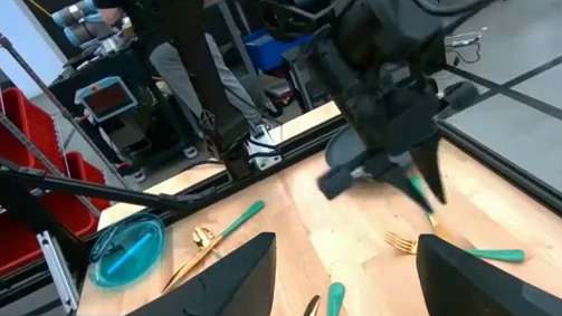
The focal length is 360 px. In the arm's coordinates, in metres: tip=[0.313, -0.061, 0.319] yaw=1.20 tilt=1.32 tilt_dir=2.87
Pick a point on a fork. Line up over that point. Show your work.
Fork: at (408, 243)
Spot straight below the gripper: below the image
Error right in the image ~ 0.011 m
Error up in the image ~ 0.282 m
Image right, in the arm's axes = (cos(yaw), sin(yaw)) = (cos(1.20), sin(1.20)) = (0.362, 0.932)
Image up, in the arm's axes = (-sin(yaw), cos(yaw)) = (-0.932, 0.362)
Move = error right * image right + error up * image up = 0.011 * (0.362, 0.932) + 0.282 * (-0.932, 0.362) = (-0.259, 0.112) m
Target = tip + move = (0.313, -0.061) + (-0.259, 0.112) = (0.054, 0.051) m
Length of the move = sqrt((-0.259)**2 + 0.112**2) = 0.282 m
Lined up already (within 0.02 m)? 0.282 >= 0.02, so no
